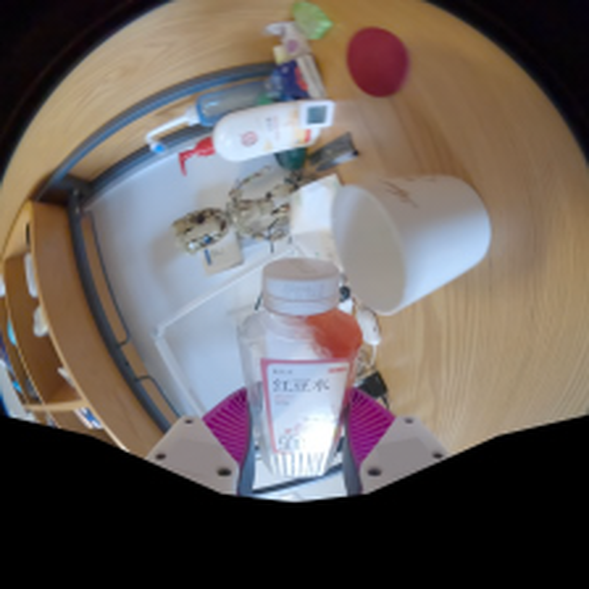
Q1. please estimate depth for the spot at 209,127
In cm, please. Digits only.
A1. 36.5

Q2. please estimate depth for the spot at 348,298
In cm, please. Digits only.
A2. 36.8

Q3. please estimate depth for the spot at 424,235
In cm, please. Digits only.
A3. 8.8

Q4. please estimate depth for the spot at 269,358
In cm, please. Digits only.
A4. 9.5

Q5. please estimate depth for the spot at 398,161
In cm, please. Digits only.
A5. 16.3

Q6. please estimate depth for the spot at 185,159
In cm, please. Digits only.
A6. 23.0

